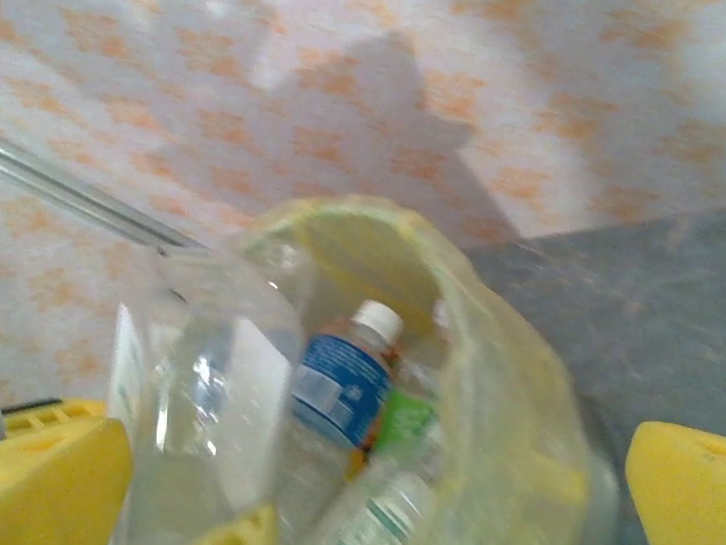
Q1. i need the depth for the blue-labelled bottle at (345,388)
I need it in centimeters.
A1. Roughly 30.1 cm

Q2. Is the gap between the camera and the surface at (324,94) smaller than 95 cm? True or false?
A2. True

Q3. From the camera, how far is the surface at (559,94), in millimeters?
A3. Roughly 350 mm

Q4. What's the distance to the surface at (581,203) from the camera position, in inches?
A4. Roughly 18.2 in

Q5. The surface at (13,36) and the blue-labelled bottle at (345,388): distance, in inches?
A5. Roughly 15.8 in

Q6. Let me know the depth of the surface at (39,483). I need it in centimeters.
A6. Roughly 7.2 cm

